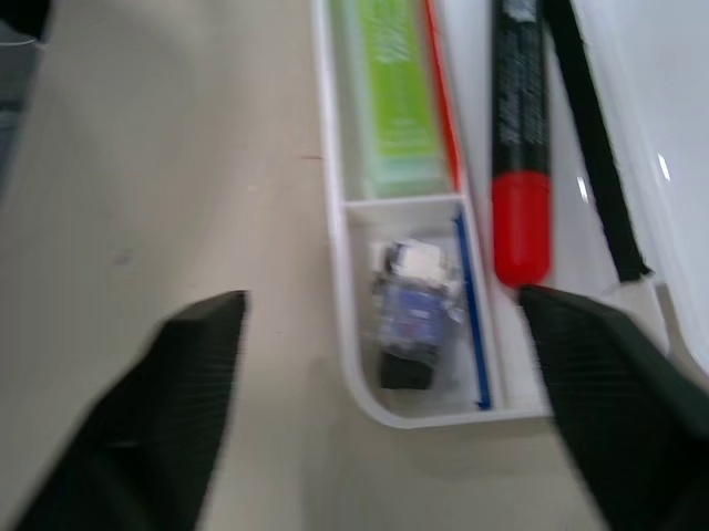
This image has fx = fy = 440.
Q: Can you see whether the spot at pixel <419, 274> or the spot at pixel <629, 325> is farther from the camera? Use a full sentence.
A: Out of the spot at pixel <419, 274> and the spot at pixel <629, 325>, the one further from the camera is the spot at pixel <419, 274>.
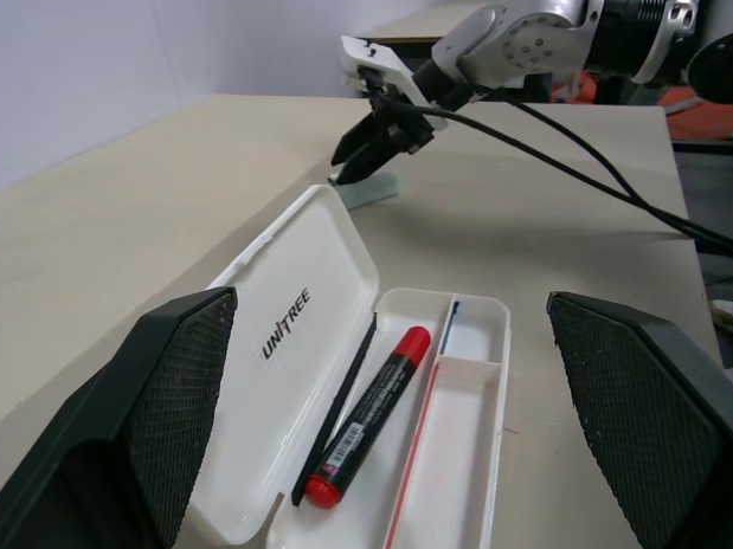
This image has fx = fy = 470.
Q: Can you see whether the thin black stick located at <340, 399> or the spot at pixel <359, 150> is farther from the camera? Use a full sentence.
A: Out of the thin black stick located at <340, 399> and the spot at pixel <359, 150>, the one further from the camera is the spot at pixel <359, 150>.
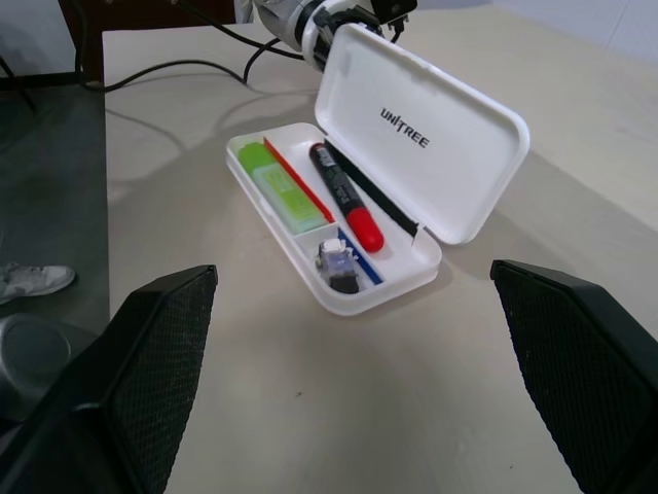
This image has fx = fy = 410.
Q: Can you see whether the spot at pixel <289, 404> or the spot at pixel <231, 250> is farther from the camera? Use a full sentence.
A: Out of the spot at pixel <289, 404> and the spot at pixel <231, 250>, the one further from the camera is the spot at pixel <231, 250>.
